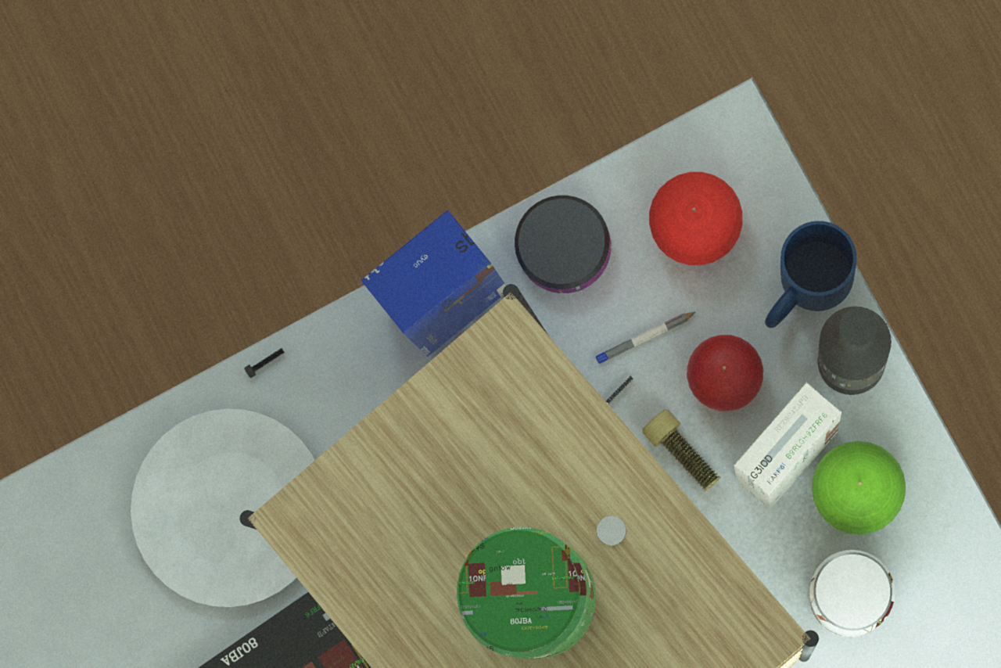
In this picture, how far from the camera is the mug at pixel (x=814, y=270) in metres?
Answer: The distance from the camera to the mug at pixel (x=814, y=270) is 2.5 meters.
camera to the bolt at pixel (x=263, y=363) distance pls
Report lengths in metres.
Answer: The bolt at pixel (x=263, y=363) appears at a camera distance of 2.5 meters.
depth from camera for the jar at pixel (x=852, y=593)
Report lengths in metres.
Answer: Measured from the camera, the jar at pixel (x=852, y=593) is 2.3 meters away.
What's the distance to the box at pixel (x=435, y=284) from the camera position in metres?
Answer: The box at pixel (x=435, y=284) is at a depth of 2.4 meters.
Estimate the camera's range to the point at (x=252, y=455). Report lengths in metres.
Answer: The point at (x=252, y=455) sits 2.5 meters from the camera.
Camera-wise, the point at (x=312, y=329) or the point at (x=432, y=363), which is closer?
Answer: The point at (x=312, y=329) and the point at (x=432, y=363) differ in depth, and the closer of them is the point at (x=432, y=363).
